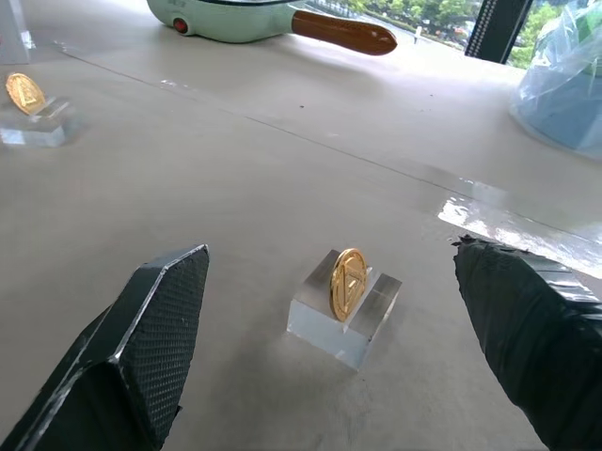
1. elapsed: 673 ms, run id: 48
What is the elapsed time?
673 ms
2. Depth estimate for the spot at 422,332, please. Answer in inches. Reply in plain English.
6.2 in or so.
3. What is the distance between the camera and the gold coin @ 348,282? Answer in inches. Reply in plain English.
It's about 5.2 in away.
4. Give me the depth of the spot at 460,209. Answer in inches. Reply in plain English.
About 9.5 in.
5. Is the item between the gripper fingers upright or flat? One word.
Upright
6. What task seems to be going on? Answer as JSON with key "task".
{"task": "picking up a gold coin from a clear stand"}
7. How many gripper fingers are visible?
Two fingers
